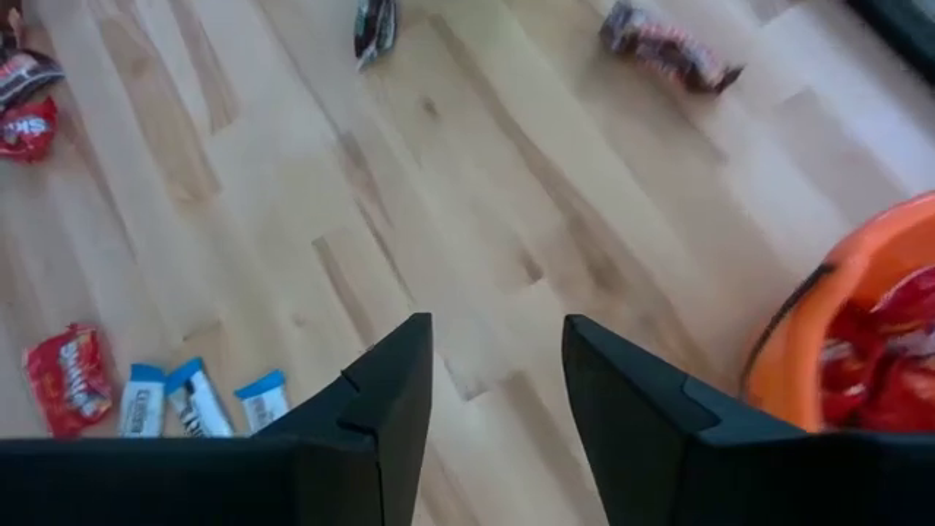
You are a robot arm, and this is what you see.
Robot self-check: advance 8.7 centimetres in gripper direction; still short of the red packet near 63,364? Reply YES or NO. YES
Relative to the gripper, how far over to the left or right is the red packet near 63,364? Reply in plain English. Centering the tool tip on the red packet near 63,364 calls for a sideways translation of 30.8 centimetres to the left.
